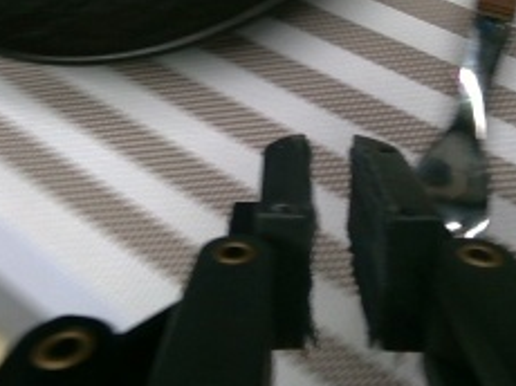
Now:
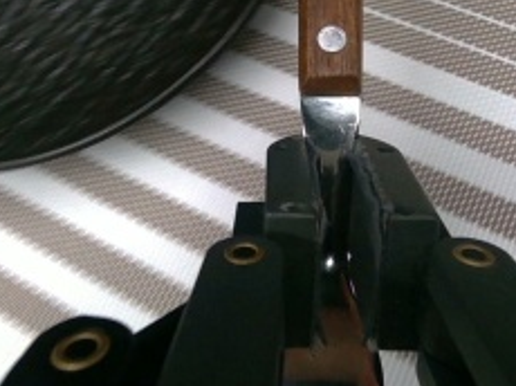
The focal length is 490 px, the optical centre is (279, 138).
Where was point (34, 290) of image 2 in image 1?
[114, 201]
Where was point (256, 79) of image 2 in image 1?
[362, 13]
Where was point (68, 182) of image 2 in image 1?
[159, 99]
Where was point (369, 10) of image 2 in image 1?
out of view
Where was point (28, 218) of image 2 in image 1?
[114, 130]
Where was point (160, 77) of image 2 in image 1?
out of view
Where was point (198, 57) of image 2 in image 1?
out of view
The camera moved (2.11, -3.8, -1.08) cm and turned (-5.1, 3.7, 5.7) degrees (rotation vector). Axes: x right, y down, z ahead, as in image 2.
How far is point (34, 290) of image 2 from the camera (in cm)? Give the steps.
Same point in image 1: (114, 201)
Lens distortion: small
Without the rotation = (114, 201) rotated by (5.1, -3.7, -5.7) degrees = (85, 176)
Parallax in y = 176 - 290 = -114 px
Pixels from centre = 176 - 138 = 38 px
Depth = (focal length × move down - pixels from centre × move ahead) / parallax = (490 × (-3.8) - 38 × (-1.08)) / (-114) = (-1862 - (-41.04)) / (-114) = -1820.96 / (-114) = 16.0 cm
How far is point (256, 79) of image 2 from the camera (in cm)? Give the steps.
Same point in image 1: (362, 13)
Lens distortion: small
Without the rotation = (362, 13) rotated by (5.1, -3.7, -5.7) degrees = (316, -40)
Parallax in y = -40 - 79 = -119 px
Pixels from centre = -40 - 138 = -178 px
Depth = (focal length × move down - pixels from centre × move ahead) / parallax = (490 × (-3.8) - (-178) × (-1.08)) / (-119) = (-1862 - 192.24) / (-119) = -2054.24 / (-119) = 17.3 cm
